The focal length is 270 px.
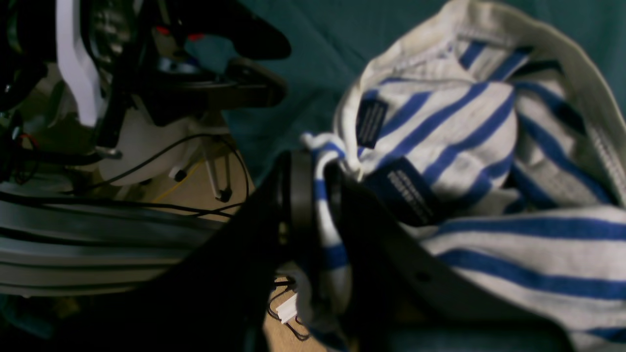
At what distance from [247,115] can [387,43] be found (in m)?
0.177

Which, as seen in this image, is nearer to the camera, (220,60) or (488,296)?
(488,296)

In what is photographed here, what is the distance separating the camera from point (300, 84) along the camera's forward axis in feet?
1.006

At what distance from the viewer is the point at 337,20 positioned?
0.306 meters

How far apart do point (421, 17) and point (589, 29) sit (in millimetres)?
130

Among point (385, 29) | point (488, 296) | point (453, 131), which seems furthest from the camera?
point (385, 29)

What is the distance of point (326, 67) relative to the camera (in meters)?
0.296

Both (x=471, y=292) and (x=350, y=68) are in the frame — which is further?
(x=350, y=68)

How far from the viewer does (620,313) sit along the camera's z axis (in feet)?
0.401

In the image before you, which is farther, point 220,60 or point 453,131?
point 220,60

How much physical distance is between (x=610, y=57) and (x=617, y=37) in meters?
0.017

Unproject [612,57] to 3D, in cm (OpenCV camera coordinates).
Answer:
(21.8, -8.6, 19.0)

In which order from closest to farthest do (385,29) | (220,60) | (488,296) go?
1. (488,296)
2. (385,29)
3. (220,60)

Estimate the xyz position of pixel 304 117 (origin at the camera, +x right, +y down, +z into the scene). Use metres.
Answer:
(-0.009, -0.064, 0.293)

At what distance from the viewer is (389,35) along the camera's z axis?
27.3 centimetres

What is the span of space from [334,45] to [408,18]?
0.079 metres

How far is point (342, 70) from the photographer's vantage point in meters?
0.287

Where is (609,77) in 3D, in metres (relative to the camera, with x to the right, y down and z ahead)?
(0.214, -0.071, 0.188)

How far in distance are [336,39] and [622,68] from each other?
0.238 metres

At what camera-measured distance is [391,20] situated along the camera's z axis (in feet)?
0.908

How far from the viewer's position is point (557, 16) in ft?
0.700

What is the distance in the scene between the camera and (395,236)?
0.069 meters
